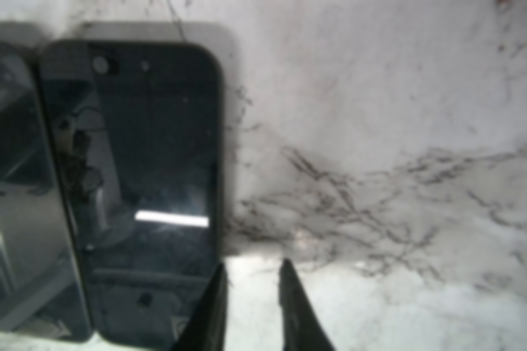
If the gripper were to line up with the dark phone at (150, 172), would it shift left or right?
left
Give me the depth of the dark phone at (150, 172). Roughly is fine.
9 centimetres
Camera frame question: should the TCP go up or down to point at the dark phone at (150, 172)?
up
